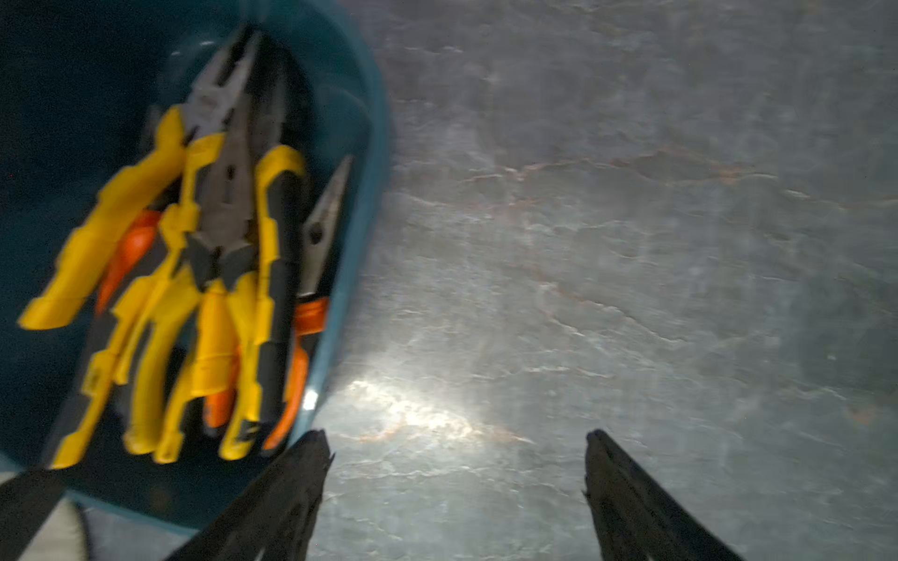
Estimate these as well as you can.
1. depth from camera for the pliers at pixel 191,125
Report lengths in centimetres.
15.5 cm
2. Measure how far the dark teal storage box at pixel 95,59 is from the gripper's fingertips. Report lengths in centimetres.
23.5 cm
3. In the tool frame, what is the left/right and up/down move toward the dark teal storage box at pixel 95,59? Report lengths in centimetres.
left by 17.5 cm, then up by 10.6 cm
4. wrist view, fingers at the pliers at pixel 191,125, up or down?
up
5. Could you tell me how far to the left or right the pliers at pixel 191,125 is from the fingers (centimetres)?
left by 12.9 cm
